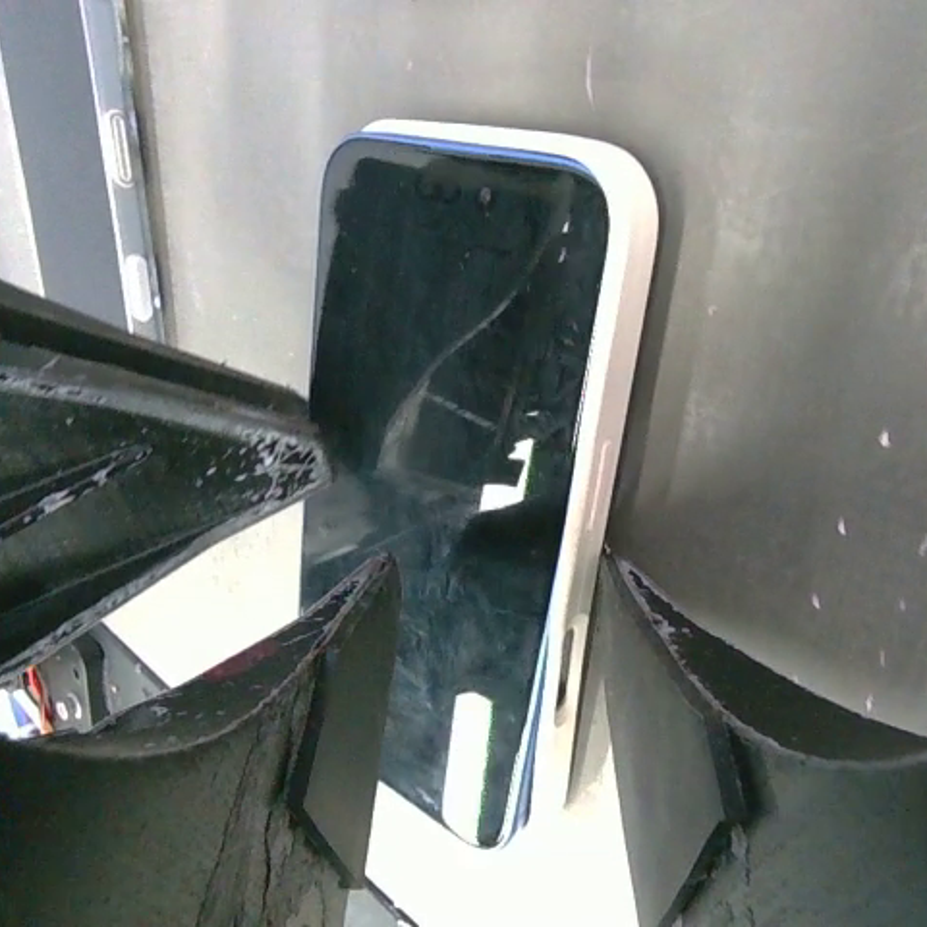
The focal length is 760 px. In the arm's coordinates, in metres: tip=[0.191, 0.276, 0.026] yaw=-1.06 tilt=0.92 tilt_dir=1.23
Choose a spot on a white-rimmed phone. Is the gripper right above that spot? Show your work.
White-rimmed phone: at (487, 252)
Spot straight below the gripper: (500, 572)
Offset right in the picture: about -0.002 m
Offset up in the picture: about 0.061 m
Picture right, in the arm's axes = (cos(yaw), sin(yaw)) = (cos(-1.06), sin(-1.06)) = (0.489, -0.872)
Picture up, in the arm's axes = (-sin(yaw), cos(yaw)) = (0.872, 0.489)
Move = offset right * picture right + offset up * picture up = -0.002 * (0.489, -0.872) + 0.061 * (0.872, 0.489) = (0.052, 0.032) m
New position = tip + move = (0.191, 0.276) + (0.052, 0.032) = (0.243, 0.308) m
Distance to move = sqrt(0.052^2 + 0.032^2) = 0.061 m
Lined up (within 0.02 m)? 0.061 >= 0.02, so no
